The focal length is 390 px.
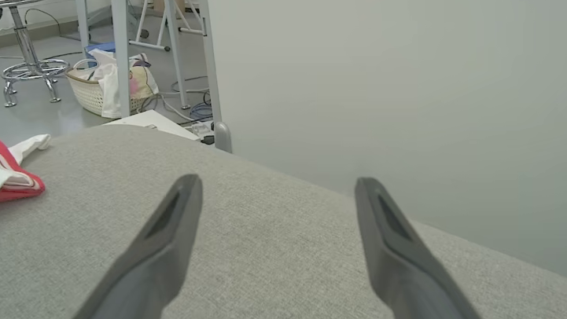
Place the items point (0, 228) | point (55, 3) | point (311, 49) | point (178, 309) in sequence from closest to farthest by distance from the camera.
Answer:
1. point (178, 309)
2. point (0, 228)
3. point (311, 49)
4. point (55, 3)

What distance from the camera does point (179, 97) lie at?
162.0 centimetres

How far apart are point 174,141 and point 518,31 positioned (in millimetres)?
421

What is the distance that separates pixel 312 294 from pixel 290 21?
0.44 m

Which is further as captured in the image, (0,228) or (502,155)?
(502,155)

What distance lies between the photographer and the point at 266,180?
409 mm

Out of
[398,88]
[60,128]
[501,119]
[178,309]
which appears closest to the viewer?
[178,309]

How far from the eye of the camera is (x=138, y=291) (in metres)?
0.07

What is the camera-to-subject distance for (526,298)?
27.0cm

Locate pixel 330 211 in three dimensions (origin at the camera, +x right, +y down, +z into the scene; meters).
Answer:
(0.043, 0.048, 0.358)

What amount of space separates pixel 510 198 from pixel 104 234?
0.46 meters

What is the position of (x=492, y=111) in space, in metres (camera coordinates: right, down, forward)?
(0.243, -0.056, 0.457)

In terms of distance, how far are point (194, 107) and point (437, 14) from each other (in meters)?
1.20

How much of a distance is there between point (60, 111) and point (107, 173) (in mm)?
1364

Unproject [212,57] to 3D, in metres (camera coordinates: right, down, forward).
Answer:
(-0.137, -0.198, 0.739)

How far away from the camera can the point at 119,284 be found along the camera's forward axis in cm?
7.3

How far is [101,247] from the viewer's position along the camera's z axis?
30.5cm

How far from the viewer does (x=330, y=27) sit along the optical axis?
0.54m

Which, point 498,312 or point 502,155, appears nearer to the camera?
point 498,312

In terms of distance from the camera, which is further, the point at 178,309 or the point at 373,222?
the point at 178,309

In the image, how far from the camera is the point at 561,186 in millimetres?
444

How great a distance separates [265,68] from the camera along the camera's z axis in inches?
26.02

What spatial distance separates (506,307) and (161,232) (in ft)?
0.86
